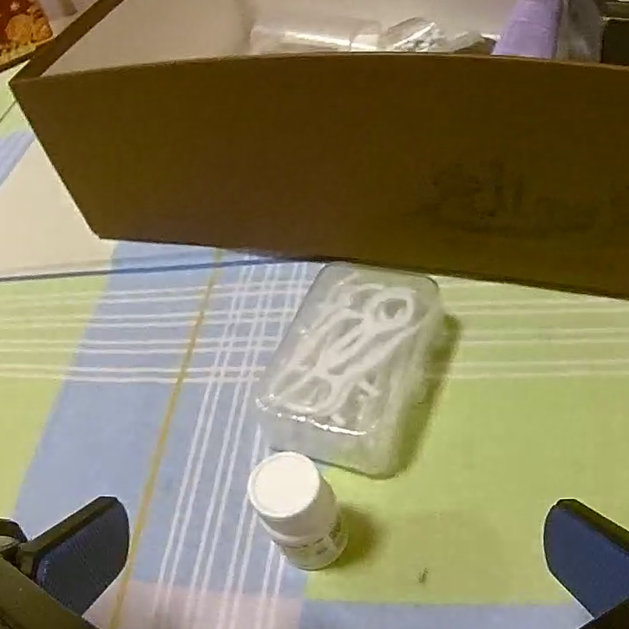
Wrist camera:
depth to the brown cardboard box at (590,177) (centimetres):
23.1
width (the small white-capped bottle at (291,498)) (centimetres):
2.5
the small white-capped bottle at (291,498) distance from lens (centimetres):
20.1
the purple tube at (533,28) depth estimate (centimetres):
35.4
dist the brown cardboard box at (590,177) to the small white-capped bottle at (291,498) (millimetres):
162
